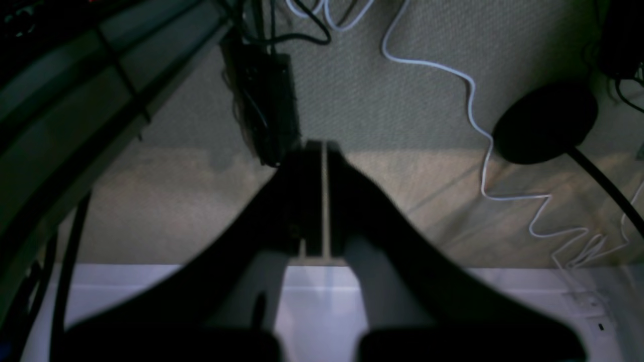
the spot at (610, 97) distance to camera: 0.596 m.
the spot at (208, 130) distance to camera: 0.647 m.
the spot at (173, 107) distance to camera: 0.608 m.
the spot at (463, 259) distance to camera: 1.000 m.
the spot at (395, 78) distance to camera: 0.564 m.
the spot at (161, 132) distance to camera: 0.650 m.
